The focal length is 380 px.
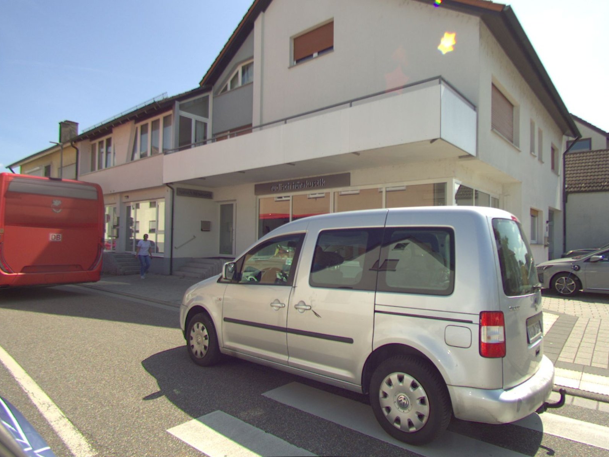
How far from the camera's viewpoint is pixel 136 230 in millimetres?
17423

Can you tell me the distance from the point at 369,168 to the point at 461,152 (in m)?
2.77

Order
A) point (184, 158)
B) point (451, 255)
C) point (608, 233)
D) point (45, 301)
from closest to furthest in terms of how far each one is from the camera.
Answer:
point (451, 255) → point (45, 301) → point (184, 158) → point (608, 233)

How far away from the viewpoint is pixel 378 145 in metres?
8.42

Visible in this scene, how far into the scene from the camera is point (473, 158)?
9236mm

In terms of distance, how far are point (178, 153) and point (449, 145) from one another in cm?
1111

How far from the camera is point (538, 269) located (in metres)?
2.61

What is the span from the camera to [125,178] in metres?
17.0

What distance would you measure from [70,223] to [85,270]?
125cm

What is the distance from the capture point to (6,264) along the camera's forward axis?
859 cm

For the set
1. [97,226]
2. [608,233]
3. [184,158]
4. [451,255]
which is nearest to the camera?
[451,255]

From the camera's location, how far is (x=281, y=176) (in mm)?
12749

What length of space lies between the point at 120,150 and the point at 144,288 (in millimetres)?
9156

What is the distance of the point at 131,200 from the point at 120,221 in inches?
51.7

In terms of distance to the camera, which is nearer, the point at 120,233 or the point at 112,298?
the point at 112,298

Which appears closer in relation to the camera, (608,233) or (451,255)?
(451,255)

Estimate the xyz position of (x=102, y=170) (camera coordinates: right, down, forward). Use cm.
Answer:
(-1100, -310, 2095)

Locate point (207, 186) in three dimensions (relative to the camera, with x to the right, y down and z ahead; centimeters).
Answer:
(-391, -166, 1542)

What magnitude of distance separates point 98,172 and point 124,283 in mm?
9398

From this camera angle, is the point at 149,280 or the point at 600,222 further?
the point at 600,222

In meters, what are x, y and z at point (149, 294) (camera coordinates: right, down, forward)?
(-4.43, 1.84, 10.99)

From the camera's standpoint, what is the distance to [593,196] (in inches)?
707

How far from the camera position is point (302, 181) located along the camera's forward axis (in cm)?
1288
